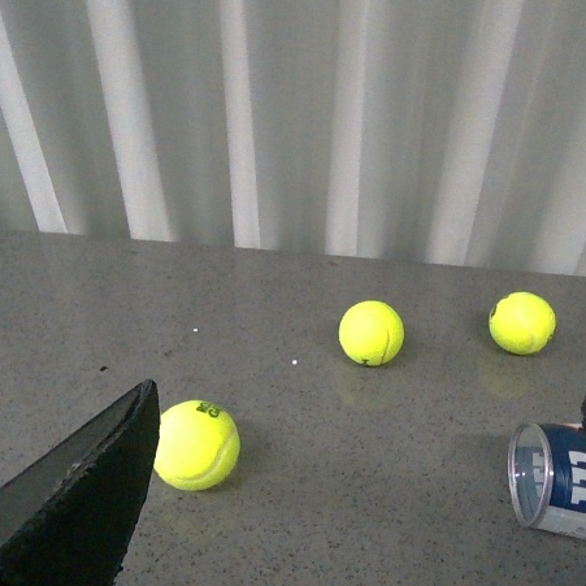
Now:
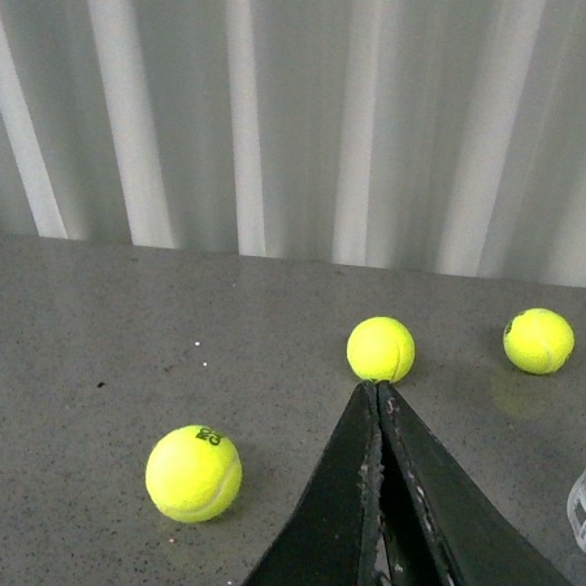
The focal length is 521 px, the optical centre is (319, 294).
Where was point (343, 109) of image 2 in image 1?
[334, 105]
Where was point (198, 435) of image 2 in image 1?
[198, 408]
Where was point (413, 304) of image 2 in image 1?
[403, 292]
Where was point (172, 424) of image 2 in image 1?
[172, 403]
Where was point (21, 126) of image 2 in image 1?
[22, 124]
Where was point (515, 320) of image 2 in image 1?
[499, 303]
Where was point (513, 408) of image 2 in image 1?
[498, 386]
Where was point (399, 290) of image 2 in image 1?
[390, 279]
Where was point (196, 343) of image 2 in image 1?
[195, 329]
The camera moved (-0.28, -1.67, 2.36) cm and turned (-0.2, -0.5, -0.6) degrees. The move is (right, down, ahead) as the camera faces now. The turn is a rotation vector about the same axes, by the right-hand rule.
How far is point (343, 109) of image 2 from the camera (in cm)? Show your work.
Match in image 1: (334, 105)
Lens distortion: small
With the camera's turn undone = (334, 105) rotated by (0.2, 0.5, 0.6) degrees = (341, 103)
Shift in y = 103 - 109 = -6 px, too small to triangulate
Estimated depth ~ 62.8 cm
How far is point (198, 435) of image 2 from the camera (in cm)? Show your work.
Match in image 1: (198, 408)
Lens distortion: small
With the camera's turn undone = (198, 408) rotated by (0.2, 0.5, 0.6) degrees = (202, 405)
Shift in y = 405 - 435 = -30 px
Pixels from centre = 405 - 294 = 111 px
Depth = (focal length * move down - pixels from centre * move ahead) / shift = (521 * (-1.67) - 111 * 2.36) / (-30) = (-870.07 - 261.96) / (-30) = -1132.03 / (-30) = 37.7 cm
